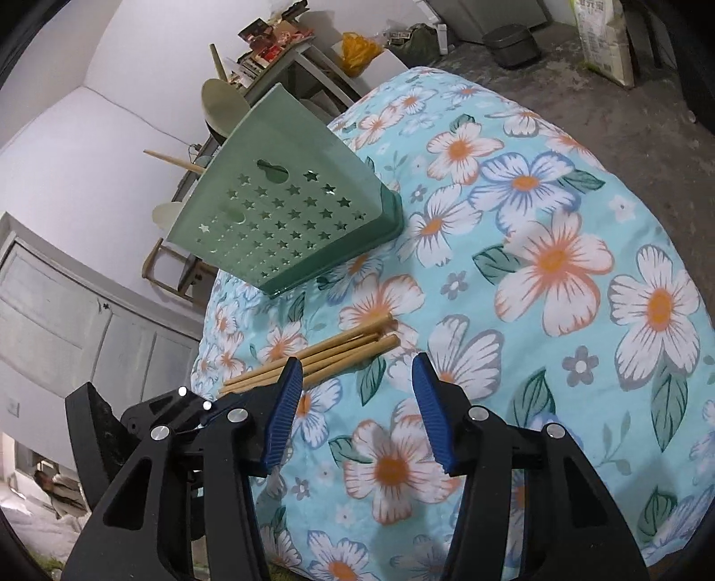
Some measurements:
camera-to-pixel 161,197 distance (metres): 1.79
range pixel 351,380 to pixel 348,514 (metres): 0.09
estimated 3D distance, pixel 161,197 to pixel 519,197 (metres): 2.51
